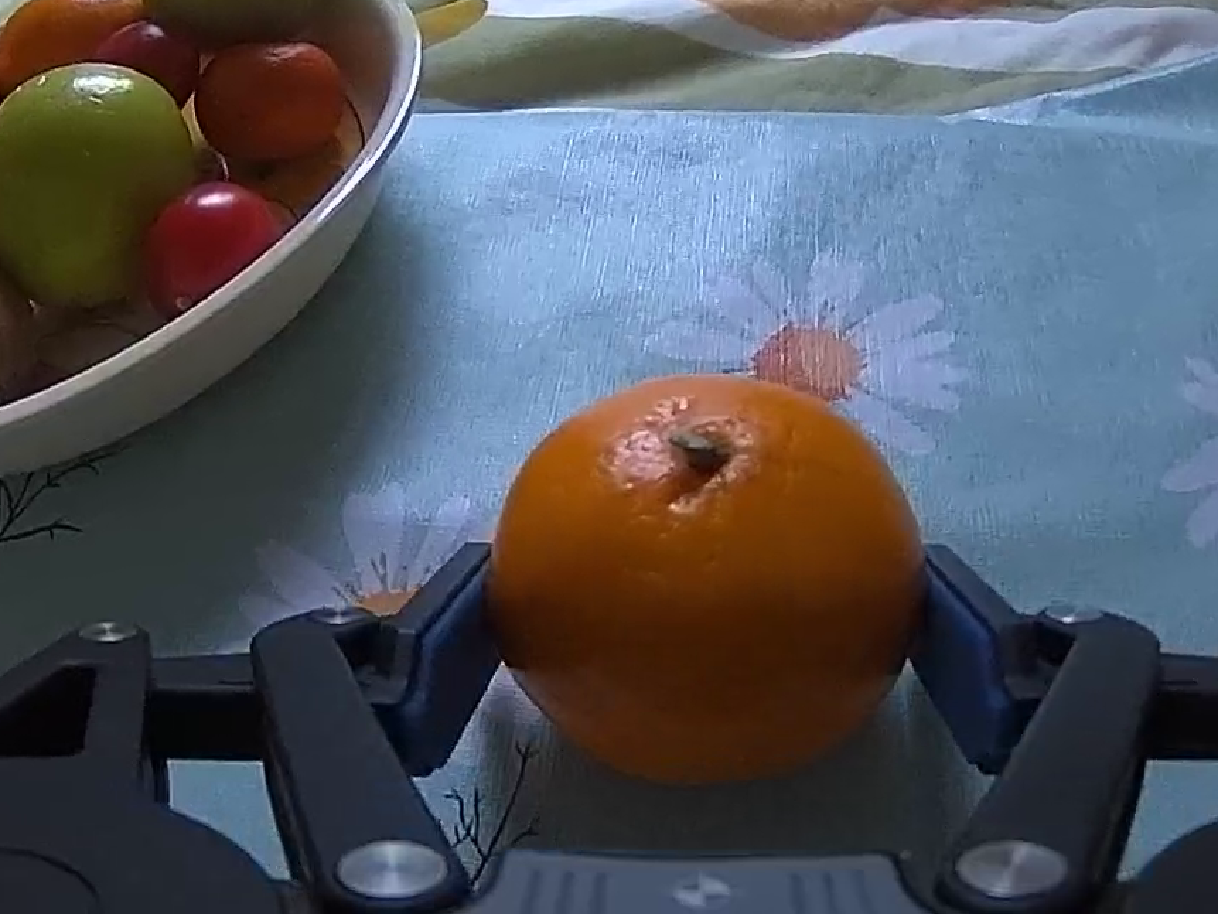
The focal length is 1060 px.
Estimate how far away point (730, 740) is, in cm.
11.3
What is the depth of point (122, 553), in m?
0.18
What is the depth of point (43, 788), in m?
0.06
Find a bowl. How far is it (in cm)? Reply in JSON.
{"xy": [43, 423], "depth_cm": 16.9}
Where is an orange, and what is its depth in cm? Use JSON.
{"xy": [702, 577], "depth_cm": 11.0}
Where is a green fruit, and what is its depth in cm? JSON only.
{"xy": [89, 149], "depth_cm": 19.8}
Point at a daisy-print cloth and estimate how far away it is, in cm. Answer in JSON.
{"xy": [1214, 347], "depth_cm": 20.9}
